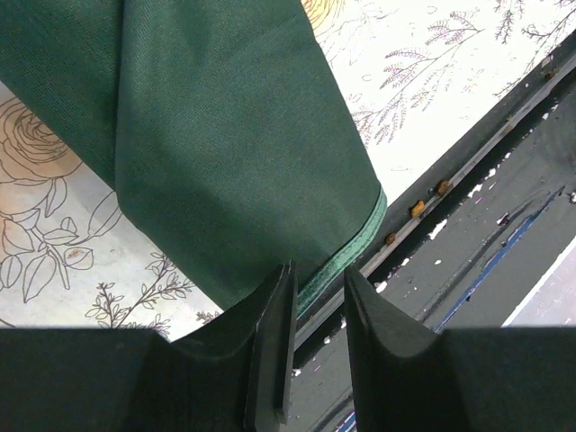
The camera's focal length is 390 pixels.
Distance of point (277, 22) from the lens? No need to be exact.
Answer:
0.13 metres
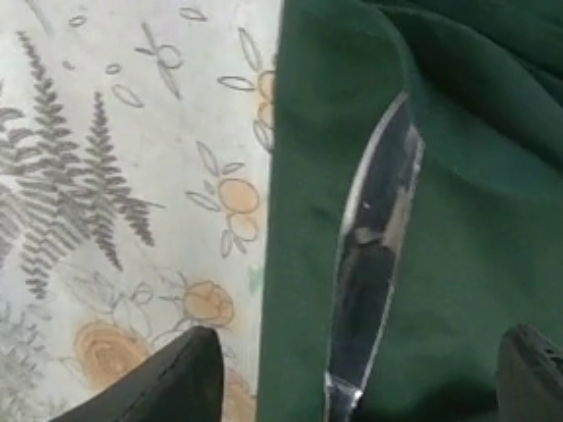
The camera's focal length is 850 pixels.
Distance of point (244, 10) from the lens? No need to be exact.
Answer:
0.21 metres
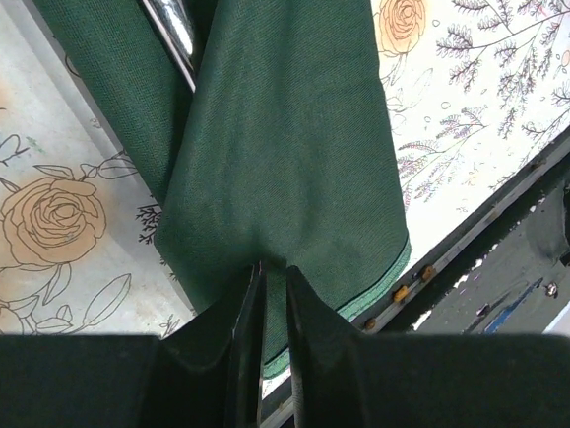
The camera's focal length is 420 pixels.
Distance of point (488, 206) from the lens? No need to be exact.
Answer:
0.25 metres
